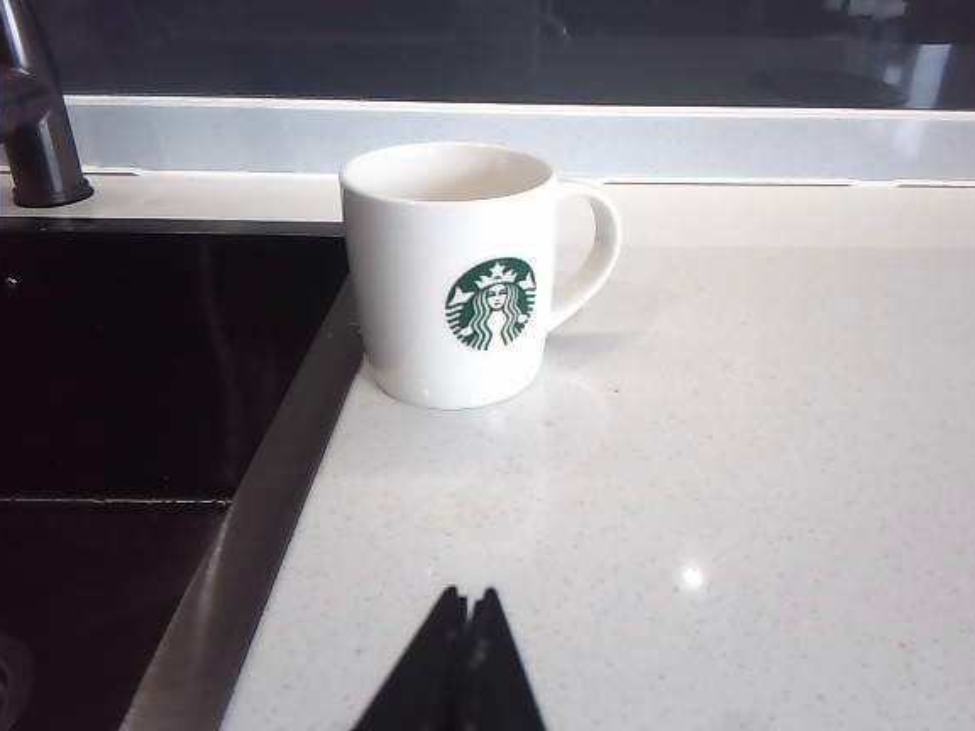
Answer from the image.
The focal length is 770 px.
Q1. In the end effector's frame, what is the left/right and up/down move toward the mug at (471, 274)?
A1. Left 22 mm, down 50 mm

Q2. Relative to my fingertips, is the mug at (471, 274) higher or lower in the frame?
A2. Higher

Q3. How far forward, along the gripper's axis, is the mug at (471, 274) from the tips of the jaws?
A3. 185 mm

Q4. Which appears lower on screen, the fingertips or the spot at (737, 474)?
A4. The fingertips

